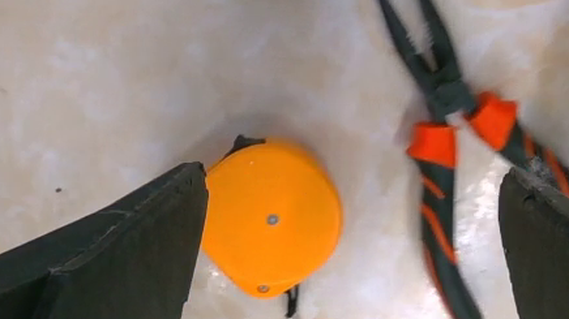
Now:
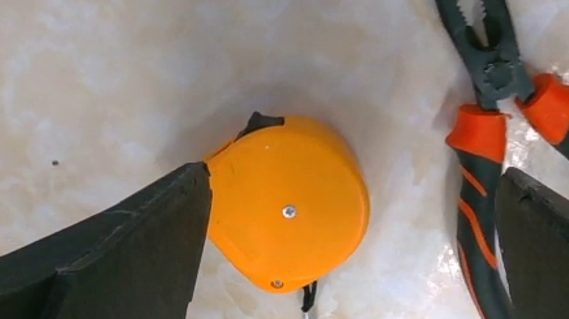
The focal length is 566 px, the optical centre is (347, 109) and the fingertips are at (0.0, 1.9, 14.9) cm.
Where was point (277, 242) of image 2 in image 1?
[262, 249]
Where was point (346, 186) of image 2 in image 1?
[322, 197]
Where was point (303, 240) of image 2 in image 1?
[285, 246]
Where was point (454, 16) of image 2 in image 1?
[406, 45]
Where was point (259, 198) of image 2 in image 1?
[245, 208]
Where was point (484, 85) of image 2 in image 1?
[435, 102]
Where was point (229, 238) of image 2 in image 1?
[218, 246]
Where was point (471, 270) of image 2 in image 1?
[437, 268]
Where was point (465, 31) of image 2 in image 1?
[416, 58]
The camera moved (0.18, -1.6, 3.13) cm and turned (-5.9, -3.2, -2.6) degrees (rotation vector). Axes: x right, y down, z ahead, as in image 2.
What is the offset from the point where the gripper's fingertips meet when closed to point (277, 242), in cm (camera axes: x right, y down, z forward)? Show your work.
Match in image 1: (262, 249)
Lens distortion: small
Corrected for the turn = (262, 249) rotated by (5.9, 3.2, 2.6) degrees = (291, 185)
Parallax in y = 185 - 242 = -57 px
Pixels from centre = 185 - 109 = 76 px
Depth = (focal length × move down - pixels from centre × move ahead) / parallax = (566 × (-1.6) - 76 × 3.13) / (-57) = (-905.6 - 237.88) / (-57) = -1143.48 / (-57) = 20.1 cm
Right of the camera = (x - centre x) × depth / focal length = (277 - 347) × 20.1 / 566 = -2.5 cm
Down from the camera = (y - centre y) × depth / focal length = (242 - 109) × 20.1 / 566 = 4.7 cm
From the fingertips = (right, down, depth) - fingertips = (-2.5, 4.7, 20.1) - (0.0, 1.9, 14.9) = (-2.5, 2.8, 5.2) cm
Would closing now pinch that exact spot? no
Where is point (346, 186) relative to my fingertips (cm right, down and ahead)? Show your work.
Match in image 1: (322, 197)
Lens distortion: small
Corrected for the turn = (322, 197) rotated by (5.9, 3.2, 2.6) degrees = (351, 137)
Parallax in y = 137 - 186 = -49 px
Pixels from centre = 137 - 109 = 28 px
Depth = (focal length × move down - pixels from centre × move ahead) / parallax = (566 × (-1.6) - 28 × 3.13) / (-49) = (-905.6 - 87.64) / (-49) = -993.24 / (-49) = 20.3 cm
Right of the camera = (x - centre x) × depth / focal length = (346 - 347) × 20.3 / 566 = 0.0 cm
Down from the camera = (y - centre y) × depth / focal length = (186 - 109) × 20.3 / 566 = 2.8 cm
From the fingertips = (right, down, depth) - fingertips = (0.0, 2.8, 20.3) - (0.0, 1.9, 14.9) = (0.0, 0.9, 5.4) cm
Would closing now pinch that exact spot? no
